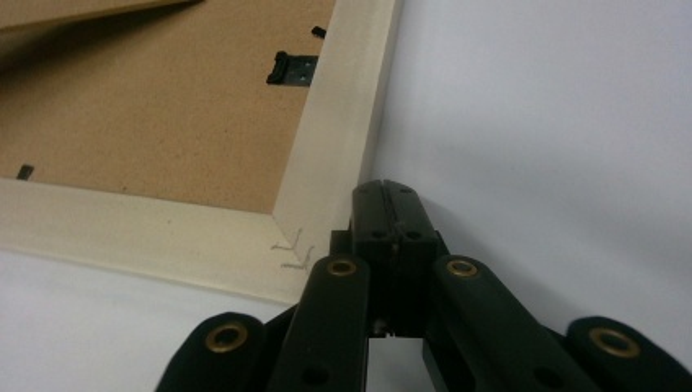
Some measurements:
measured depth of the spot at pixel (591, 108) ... 123 millimetres
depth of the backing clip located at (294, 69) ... 153 millimetres
